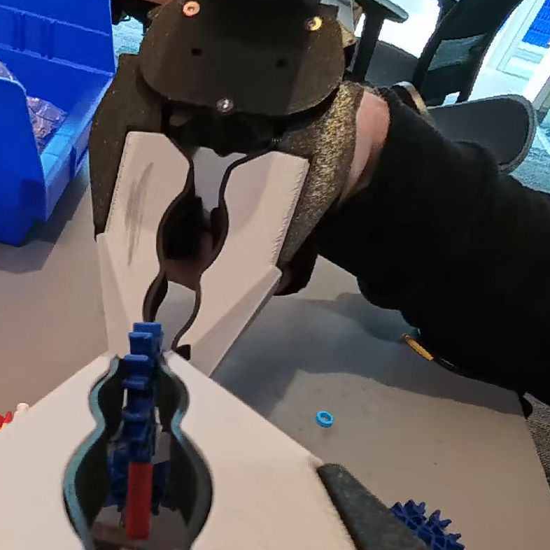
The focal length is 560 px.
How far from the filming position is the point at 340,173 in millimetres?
212

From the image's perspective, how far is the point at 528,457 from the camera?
352 mm

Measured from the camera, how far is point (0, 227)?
34.2 centimetres

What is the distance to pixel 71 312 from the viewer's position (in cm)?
32.0

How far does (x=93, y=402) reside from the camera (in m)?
0.10

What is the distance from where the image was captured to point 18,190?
0.33m

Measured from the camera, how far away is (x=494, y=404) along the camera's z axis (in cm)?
38.4

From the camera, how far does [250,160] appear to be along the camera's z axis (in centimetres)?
21.1

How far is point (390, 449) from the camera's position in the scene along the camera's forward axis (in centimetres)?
31.7
